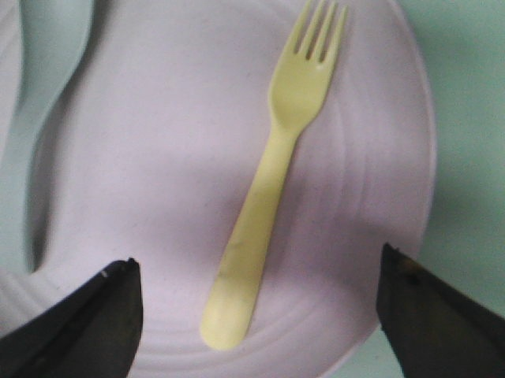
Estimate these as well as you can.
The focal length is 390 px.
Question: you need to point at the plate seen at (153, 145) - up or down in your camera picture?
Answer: Up

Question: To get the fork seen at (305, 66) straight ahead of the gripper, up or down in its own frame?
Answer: Up

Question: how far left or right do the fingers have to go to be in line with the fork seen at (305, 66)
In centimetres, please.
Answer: 2.2cm to the right

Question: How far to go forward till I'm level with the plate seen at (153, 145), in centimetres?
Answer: About 8.3cm

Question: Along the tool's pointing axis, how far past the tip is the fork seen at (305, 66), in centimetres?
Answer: About 9.0cm

